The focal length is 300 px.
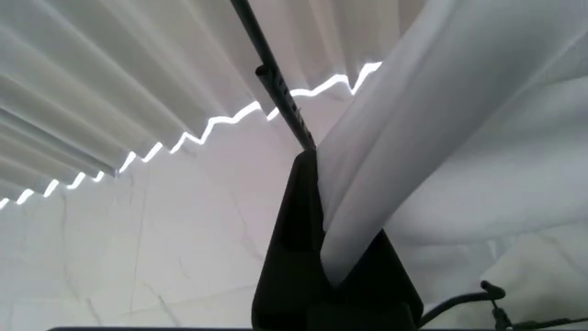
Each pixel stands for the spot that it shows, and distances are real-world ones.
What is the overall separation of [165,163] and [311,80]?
0.822m

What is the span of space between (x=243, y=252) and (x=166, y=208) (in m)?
0.459

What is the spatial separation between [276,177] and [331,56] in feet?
1.839

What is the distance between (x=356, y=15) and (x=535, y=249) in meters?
0.971

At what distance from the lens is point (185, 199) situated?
1.342 m

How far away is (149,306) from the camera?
1159mm

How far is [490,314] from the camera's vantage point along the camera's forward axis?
0.813 m

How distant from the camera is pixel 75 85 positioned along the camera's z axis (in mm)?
1137

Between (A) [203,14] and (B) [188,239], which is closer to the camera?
(A) [203,14]

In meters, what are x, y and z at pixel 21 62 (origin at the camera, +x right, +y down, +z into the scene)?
(-0.941, -0.362, 1.021)

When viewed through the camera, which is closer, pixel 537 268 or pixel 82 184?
pixel 537 268

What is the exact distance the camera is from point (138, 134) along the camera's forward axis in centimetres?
141.3

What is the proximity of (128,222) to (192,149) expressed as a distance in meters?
0.453

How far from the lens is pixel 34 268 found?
1432 millimetres

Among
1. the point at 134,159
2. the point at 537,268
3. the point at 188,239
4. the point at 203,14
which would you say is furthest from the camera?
the point at 134,159

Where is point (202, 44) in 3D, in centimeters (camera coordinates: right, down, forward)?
(-33.6, -45.9, 112.0)

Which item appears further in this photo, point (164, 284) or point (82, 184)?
point (82, 184)

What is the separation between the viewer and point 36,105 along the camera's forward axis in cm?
116.3

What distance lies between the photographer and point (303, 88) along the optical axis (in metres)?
1.376

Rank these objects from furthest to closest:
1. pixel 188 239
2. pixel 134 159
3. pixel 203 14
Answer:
pixel 134 159 > pixel 188 239 > pixel 203 14

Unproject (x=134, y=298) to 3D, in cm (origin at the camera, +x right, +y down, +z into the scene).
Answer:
(-64.0, 54.3, 119.9)

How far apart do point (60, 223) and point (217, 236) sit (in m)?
0.949

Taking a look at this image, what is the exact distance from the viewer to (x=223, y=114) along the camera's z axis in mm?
1452
